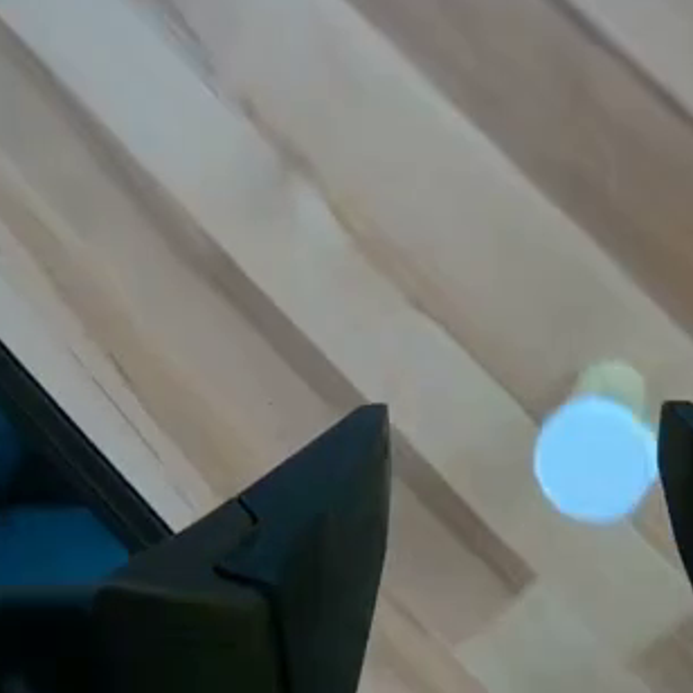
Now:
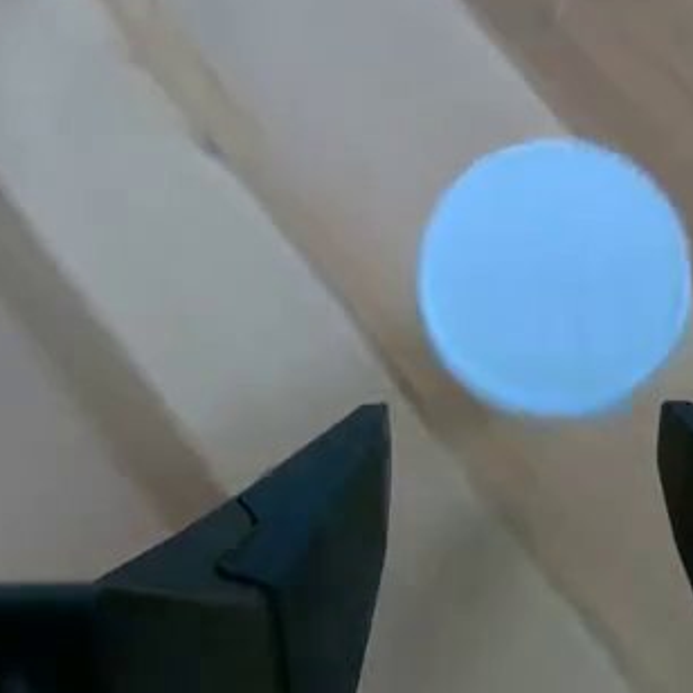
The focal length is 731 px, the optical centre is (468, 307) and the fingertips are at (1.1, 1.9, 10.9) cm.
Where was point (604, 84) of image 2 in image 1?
[648, 241]
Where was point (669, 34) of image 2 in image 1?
[689, 204]
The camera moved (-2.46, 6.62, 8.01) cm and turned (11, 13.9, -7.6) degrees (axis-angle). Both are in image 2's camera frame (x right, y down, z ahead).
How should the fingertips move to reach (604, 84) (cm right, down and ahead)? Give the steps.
Same point in image 1: (648, 241)
Lens distortion: small
Corrected for the turn = (648, 241) rotated by (-11, -13.9, 7.6) degrees = (465, 394)
Parallax in y = 394 - 84 = 310 px
Pixels from centre = 394 - 307 = 87 px
Depth = (focal length * move down - pixels from centre * move ahead) / parallax = (731 * 6.62 - 87 * 8.01) / 310 = (4839.22 - 696.87) / 310 = 4142.35 / 310 = 13.4 cm
Right of the camera = (x - centre x) * depth / focal length = (604 - 468) * 13.4 / 731 = 2.5 cm
Down from the camera = (y - centre y) * depth / focal length = (84 - 307) * 13.4 / 731 = -4.1 cm
Offset = (right, down, depth) - fingertips = (2.5, -4.1, 13.4) - (1.1, 1.9, 10.9) = (1.4, -6.0, 2.5) cm
If I closed now, would that point be between the fingertips? no
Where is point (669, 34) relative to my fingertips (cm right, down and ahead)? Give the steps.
Same point in image 1: (689, 204)
Lens distortion: small
Corrected for the turn = (689, 204) rotated by (-11, -13.9, 7.6) degrees = (507, 364)
Parallax in y = 364 - 34 = 330 px
Pixels from centre = 364 - 307 = 57 px
Depth = (focal length * move down - pixels from centre * move ahead) / parallax = (731 * 6.62 - 57 * 8.01) / 330 = (4839.22 - 456.57) / 330 = 4382.65 / 330 = 13.3 cm
Right of the camera = (x - centre x) * depth / focal length = (669 - 468) * 13.3 / 731 = 3.7 cm
Down from the camera = (y - centre y) * depth / focal length = (34 - 307) * 13.3 / 731 = -5.0 cm
Offset = (right, down, depth) - fingertips = (3.7, -5.0, 13.3) - (1.1, 1.9, 10.9) = (2.6, -6.9, 2.4) cm
If I closed now, would that point be between the fingertips? no
